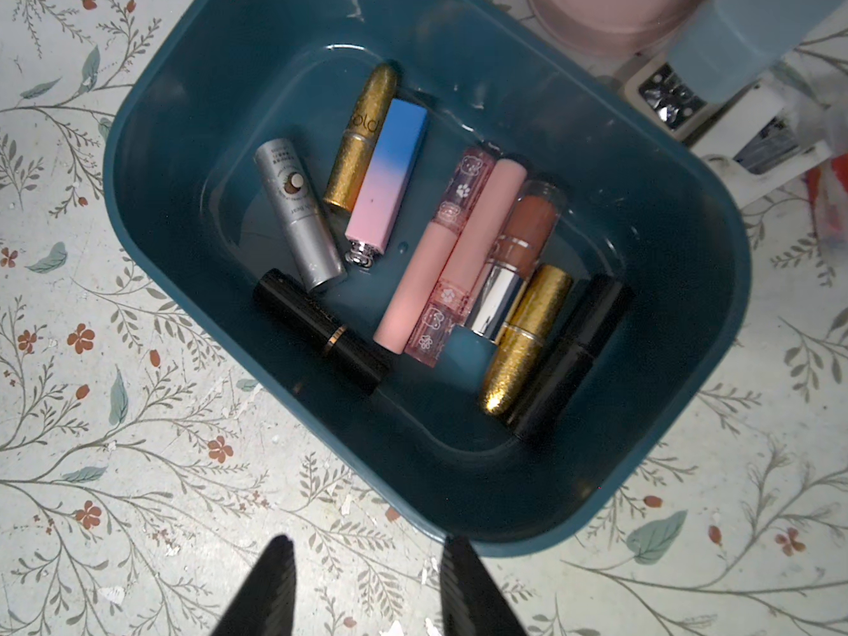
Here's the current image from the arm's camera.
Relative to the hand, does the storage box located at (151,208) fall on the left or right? left
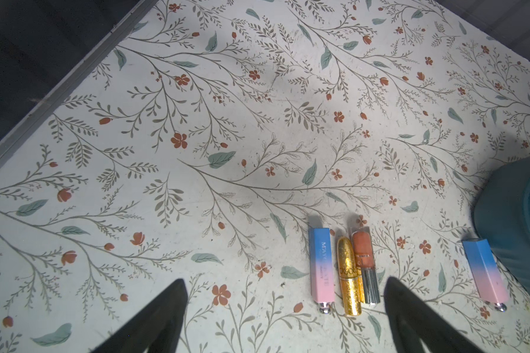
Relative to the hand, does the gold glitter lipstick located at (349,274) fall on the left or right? right
